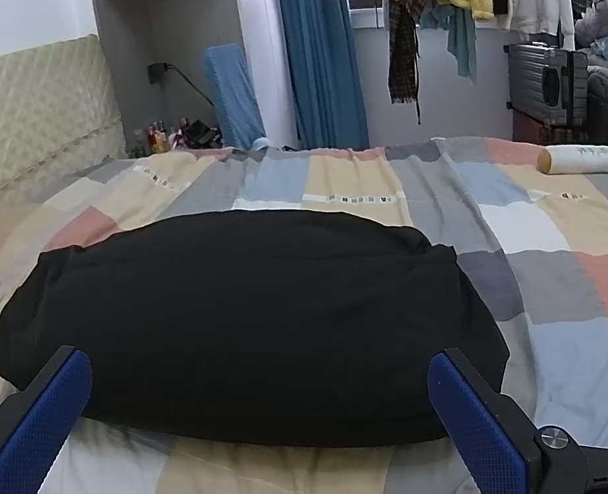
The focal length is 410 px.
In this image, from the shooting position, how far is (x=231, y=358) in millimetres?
335

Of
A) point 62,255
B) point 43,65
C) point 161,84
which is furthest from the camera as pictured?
point 161,84

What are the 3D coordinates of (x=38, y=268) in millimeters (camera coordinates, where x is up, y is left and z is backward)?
(-30, 332, -430)

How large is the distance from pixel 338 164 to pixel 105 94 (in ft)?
2.900

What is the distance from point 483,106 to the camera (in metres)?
2.298

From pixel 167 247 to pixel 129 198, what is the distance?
57.5 cm

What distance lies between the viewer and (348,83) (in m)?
2.278

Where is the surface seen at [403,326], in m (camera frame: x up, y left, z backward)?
(-0.070, -0.088, -0.345)

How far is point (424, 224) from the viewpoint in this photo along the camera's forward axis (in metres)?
0.752

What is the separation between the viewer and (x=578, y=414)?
13.76 inches

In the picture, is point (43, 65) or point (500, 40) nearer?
point (43, 65)

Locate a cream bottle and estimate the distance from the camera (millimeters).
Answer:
(595, 160), 853 millimeters

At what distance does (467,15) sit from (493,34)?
0.645 metres

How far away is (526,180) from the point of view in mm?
858

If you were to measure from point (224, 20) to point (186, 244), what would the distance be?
1428 millimetres

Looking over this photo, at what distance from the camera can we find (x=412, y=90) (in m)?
1.570

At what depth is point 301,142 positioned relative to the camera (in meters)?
2.459

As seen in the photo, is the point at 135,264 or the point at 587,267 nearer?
the point at 135,264
